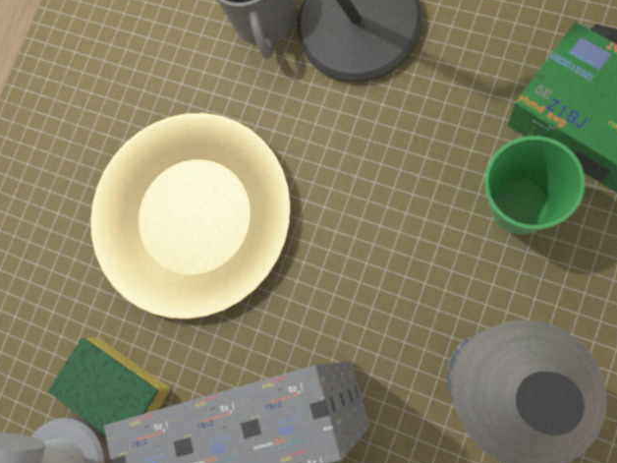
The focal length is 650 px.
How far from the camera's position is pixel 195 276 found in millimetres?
684

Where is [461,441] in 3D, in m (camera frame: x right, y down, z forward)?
(0.144, 0.198, 0.611)

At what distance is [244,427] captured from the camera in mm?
450

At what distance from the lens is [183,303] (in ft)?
2.20

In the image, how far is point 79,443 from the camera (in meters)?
0.64

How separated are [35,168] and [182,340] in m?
0.27

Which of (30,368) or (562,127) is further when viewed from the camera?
(30,368)

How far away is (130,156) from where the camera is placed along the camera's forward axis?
709 mm

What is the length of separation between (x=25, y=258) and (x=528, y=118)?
1.817ft

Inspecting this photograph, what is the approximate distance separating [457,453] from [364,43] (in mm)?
419

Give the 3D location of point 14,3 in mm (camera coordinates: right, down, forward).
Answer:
(-709, -549, 1571)

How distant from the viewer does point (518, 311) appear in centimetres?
62.2

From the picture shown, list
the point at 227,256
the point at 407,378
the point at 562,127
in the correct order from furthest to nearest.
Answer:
the point at 227,256 → the point at 407,378 → the point at 562,127

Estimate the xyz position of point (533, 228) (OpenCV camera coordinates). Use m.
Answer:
(0.188, -0.002, 0.542)

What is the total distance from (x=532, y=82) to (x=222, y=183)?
0.33 m

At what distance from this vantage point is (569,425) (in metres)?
0.31

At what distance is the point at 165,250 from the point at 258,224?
0.11 m

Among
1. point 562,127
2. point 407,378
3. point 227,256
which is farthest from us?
point 227,256

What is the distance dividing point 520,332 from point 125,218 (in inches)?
18.22

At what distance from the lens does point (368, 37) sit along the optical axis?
68.1cm

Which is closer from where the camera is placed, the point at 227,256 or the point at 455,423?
the point at 455,423

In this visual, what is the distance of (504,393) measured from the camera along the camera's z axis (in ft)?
1.15
